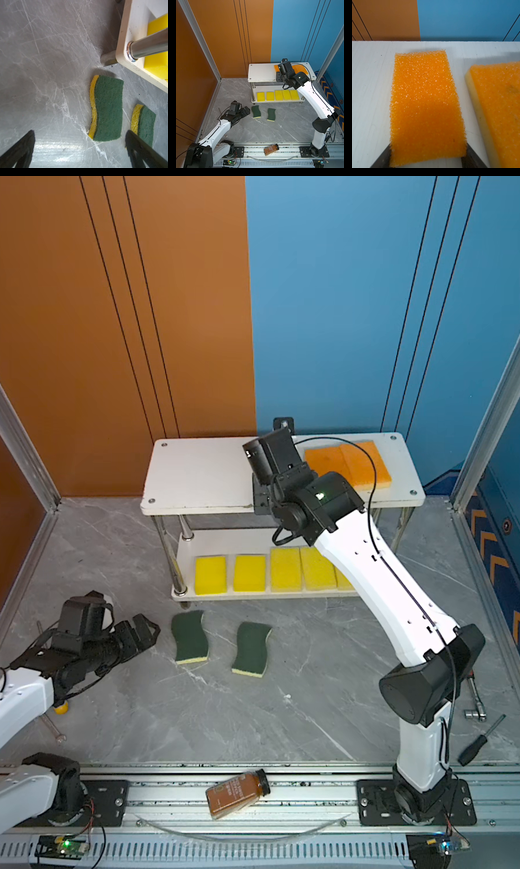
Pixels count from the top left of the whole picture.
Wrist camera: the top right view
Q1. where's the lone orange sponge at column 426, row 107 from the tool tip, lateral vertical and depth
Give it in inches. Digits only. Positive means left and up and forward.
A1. [0.1, 1.1, 0.7]

